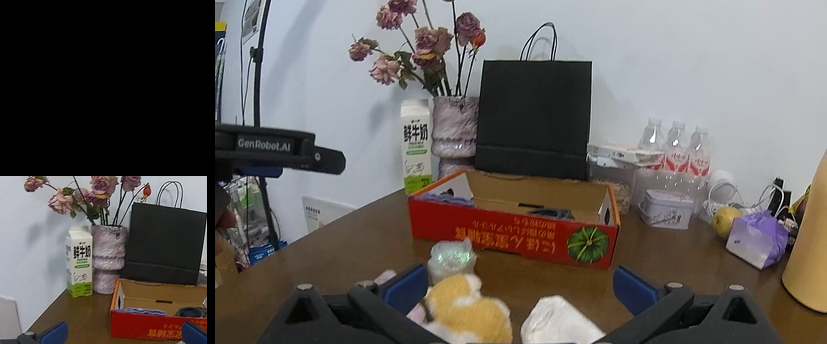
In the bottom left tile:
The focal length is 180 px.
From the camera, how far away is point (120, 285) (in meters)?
0.58

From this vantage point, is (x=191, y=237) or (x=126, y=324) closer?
(x=126, y=324)

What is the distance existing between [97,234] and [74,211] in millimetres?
109

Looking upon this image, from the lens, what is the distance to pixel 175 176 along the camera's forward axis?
609 millimetres

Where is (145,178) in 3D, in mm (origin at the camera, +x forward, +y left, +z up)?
(634, -156, 323)

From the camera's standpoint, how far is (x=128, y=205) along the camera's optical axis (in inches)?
25.74

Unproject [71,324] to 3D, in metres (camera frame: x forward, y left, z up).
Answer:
(0.438, 0.085, -0.164)

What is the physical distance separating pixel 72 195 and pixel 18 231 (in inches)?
14.85

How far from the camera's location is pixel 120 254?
23.80 inches

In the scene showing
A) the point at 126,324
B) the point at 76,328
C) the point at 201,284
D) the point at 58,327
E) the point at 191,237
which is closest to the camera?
the point at 58,327

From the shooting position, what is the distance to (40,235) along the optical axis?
765mm

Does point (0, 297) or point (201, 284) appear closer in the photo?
point (201, 284)

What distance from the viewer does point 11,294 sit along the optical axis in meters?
0.87

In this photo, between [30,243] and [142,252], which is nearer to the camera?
[142,252]

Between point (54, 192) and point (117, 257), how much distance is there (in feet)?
1.32

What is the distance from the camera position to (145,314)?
0.36 meters

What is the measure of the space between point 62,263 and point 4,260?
345 millimetres

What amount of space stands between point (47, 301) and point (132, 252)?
49.5cm

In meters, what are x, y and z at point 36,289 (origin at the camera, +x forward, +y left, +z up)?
(0.828, 0.331, -0.139)

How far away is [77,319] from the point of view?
0.47 meters

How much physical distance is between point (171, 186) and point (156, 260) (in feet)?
1.00

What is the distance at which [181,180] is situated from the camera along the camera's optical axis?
23.92 inches

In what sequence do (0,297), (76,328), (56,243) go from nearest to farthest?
(76,328), (56,243), (0,297)
